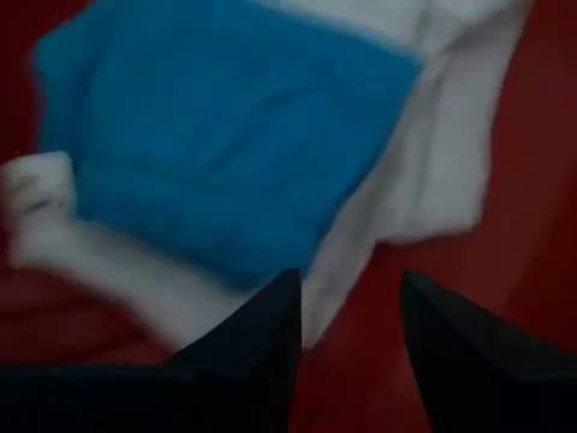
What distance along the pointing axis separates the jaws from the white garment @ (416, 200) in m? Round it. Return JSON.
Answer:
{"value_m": 0.13}
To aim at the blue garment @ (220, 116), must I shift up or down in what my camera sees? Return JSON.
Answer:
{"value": "up"}
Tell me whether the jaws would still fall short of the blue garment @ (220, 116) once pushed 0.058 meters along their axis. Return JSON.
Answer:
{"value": true}
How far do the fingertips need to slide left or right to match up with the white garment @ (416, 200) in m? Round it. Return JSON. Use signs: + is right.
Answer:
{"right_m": 0.06}
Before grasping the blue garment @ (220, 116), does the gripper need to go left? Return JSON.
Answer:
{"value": true}
